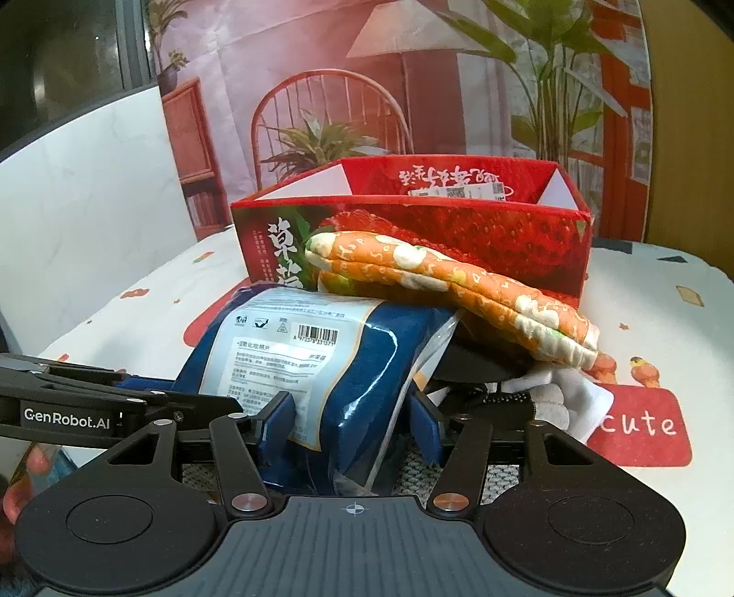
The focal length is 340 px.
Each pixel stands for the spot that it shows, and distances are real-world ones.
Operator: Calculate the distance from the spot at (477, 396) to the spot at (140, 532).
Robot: Close to 6.6 in.
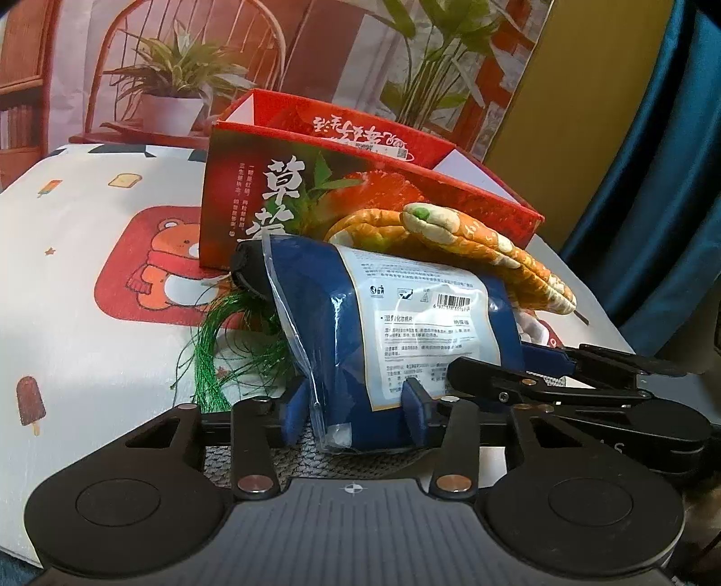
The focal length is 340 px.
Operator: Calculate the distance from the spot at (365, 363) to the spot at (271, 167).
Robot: Close to 6.2 in.
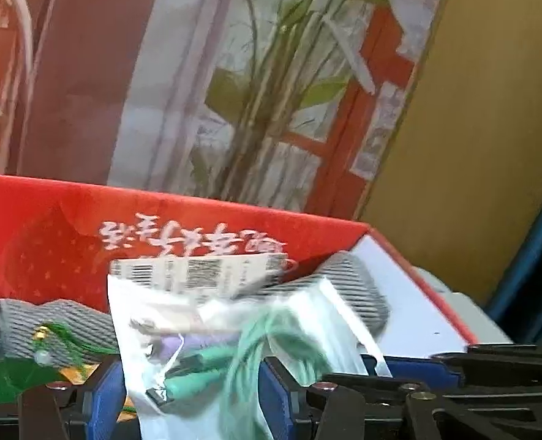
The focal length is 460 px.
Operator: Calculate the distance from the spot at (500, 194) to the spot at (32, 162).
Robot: Close to 27.0 in.
